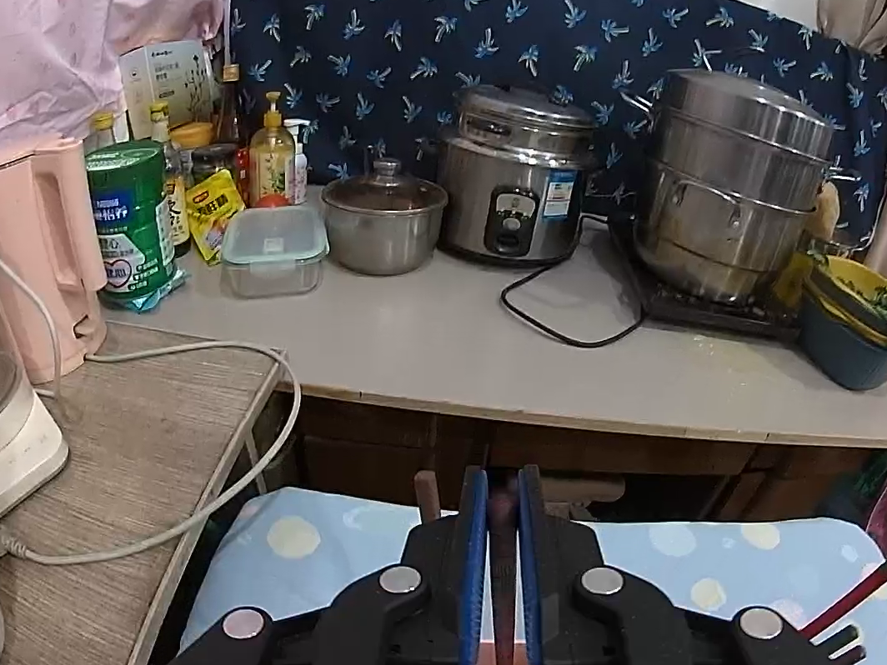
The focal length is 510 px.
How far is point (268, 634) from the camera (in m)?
0.060
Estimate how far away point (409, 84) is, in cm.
90.0
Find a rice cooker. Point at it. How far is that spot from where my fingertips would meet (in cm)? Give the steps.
Where the fingertips would meet: at (501, 479), depth ≈ 13.1 cm
Rice cooker: at (516, 161), depth ≈ 69.7 cm
Forward = object depth - fingertip depth = 69.7 - 13.1 = 56.6 cm
Right of the fingertips ≈ 2.0 cm
Down from the fingertips ≈ -29.7 cm
Total distance = √(forward² + right² + down²) = √(56.6² + 2.0² + (-29.7)²) = 64.0 cm
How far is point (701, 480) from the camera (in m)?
0.886
